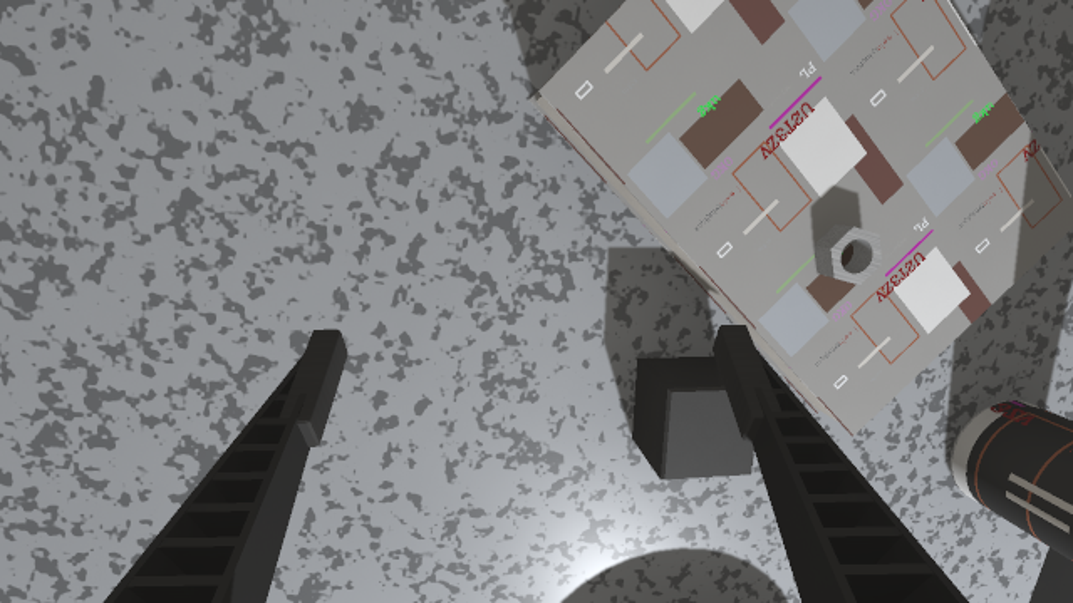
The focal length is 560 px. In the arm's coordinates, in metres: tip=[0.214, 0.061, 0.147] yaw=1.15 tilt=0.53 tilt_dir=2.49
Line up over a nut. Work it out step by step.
Nut: at (859, 260)
Where the gripper would land: (501, 279)
Offset right in the image ≈ 0.132 m
Offset up in the image ≈ 0.008 m
Image right, in the arm's axes = (cos(yaw), sin(yaw)) = (cos(1.15), sin(1.15)) = (0.408, 0.913)
Image up, in the arm's axes = (-sin(yaw), cos(yaw)) = (-0.913, 0.408)
Move = offset right × image right + offset up × image up = 0.132 × (0.408, 0.913) + 0.008 × (-0.913, 0.408) = (0.047, 0.124) m
Goal = tip + move = (0.214, 0.061) + (0.047, 0.124) = (0.261, 0.185) m
Length of the move = √(0.047² + 0.124²) = 0.133 m
Lined up before moving (within 0.02 m)? 0.133 ≥ 0.02, so no
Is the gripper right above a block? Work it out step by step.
Block: at (688, 419)
Where the gripper would land: (501, 279)
Offset right in the image ≈ 0.065 m
Offset up in the image ≈ -0.048 m
Image right, in the arm's axes = (cos(yaw), sin(yaw)) = (cos(1.15), sin(1.15)) = (0.408, 0.913)
Image up, in the arm's axes = (-sin(yaw), cos(yaw)) = (-0.913, 0.408)
Move = offset right × image right + offset up × image up = 0.065 × (0.408, 0.913) + (-0.048) × (-0.913, 0.408) = (0.070, 0.040) m
Goal = tip + move = (0.214, 0.061) + (0.070, 0.040) = (0.284, 0.101) m
Length of the move = √(0.070² + 0.040²) = 0.081 m
Lined up (within 0.02 m)? 0.081 ≥ 0.02, so no
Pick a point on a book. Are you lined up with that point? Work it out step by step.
Book: at (808, 158)
Where the gripper would land: (501, 279)
Offset right in the image ≈ 0.111 m
Offset up in the image ≈ 0.045 m
Image right, in the arm's axes = (cos(yaw), sin(yaw)) = (cos(1.15), sin(1.15)) = (0.408, 0.913)
Image up, in the arm's axes = (-sin(yaw), cos(yaw)) = (-0.913, 0.408)
Move = offset right × image right + offset up × image up = 0.111 × (0.408, 0.913) + 0.045 × (-0.913, 0.408) = (0.004, 0.120) m
Goal = tip + move = (0.214, 0.061) + (0.004, 0.120) = (0.218, 0.181) m
Length of the move = √(0.004² + 0.120²) = 0.120 m
Lined up (within 0.02 m)? 0.120 ≥ 0.02, so no
